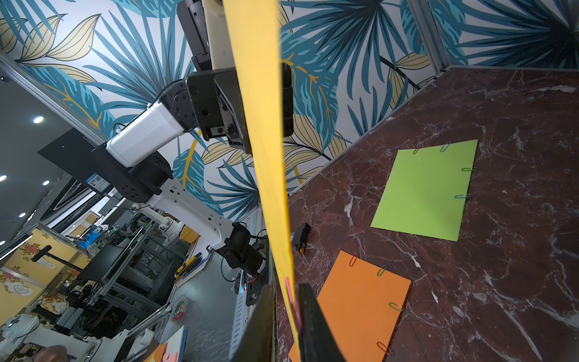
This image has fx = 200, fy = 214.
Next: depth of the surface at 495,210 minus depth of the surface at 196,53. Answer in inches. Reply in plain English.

Roughly 2.1 inches farther from the camera.

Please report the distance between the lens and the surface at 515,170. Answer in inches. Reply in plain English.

Maybe 12.7 inches.

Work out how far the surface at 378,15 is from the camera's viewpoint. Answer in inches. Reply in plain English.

Roughly 23.7 inches from the viewpoint.

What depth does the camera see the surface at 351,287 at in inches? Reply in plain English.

Approximately 15.0 inches.

